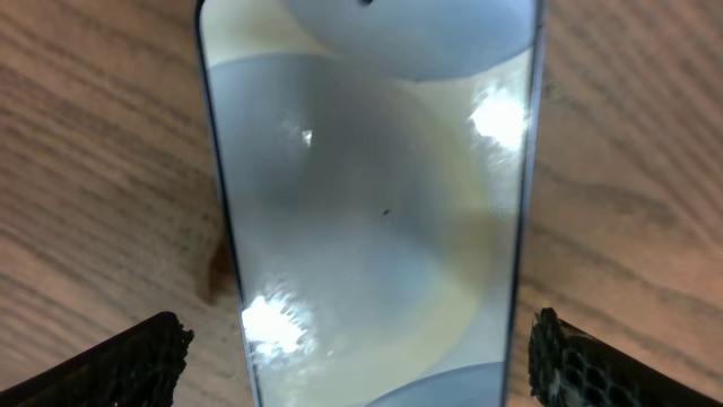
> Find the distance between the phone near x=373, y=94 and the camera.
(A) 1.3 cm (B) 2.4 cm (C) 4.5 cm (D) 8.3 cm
D
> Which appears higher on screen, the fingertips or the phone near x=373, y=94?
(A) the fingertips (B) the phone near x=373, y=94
B
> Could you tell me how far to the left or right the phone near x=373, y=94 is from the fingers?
right by 0.3 cm
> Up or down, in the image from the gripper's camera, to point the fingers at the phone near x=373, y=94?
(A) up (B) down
A
